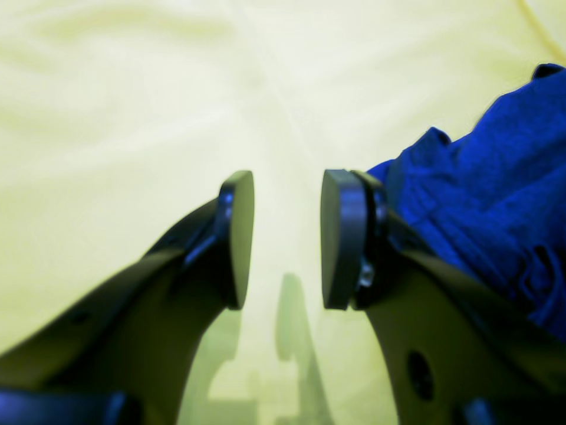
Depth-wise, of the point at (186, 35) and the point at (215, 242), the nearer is the point at (215, 242).
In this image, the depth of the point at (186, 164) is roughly 21.2 cm.
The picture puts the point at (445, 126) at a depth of 22.8 cm.
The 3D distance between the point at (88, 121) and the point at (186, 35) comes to 9.2 cm.
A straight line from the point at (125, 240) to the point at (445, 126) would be 23.0 cm long.
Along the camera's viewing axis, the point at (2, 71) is 22.4 cm out.
